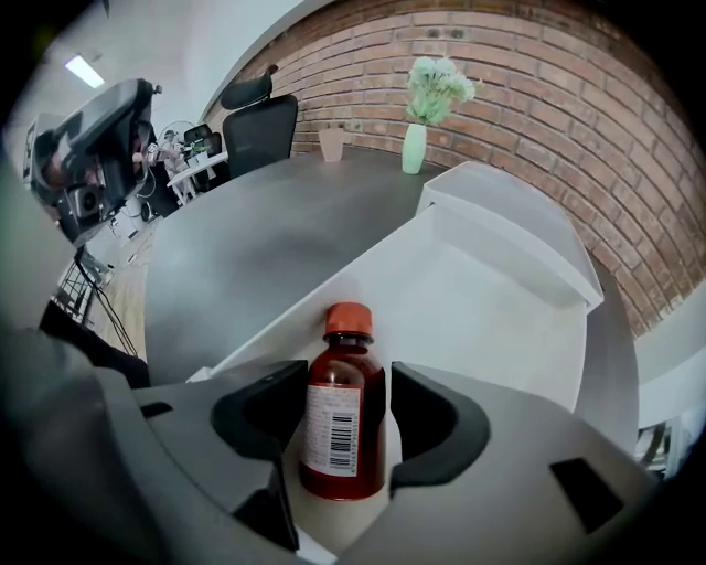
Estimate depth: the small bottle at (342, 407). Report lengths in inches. 2.8 in
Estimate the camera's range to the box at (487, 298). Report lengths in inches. 5.3 in
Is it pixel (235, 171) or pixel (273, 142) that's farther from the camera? pixel (235, 171)
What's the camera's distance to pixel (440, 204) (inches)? 5.3 in
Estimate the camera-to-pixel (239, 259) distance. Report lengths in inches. 8.3 in
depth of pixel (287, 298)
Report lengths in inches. 6.7 in
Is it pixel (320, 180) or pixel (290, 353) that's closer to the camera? pixel (290, 353)
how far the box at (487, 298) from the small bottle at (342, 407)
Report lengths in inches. 6.1 in
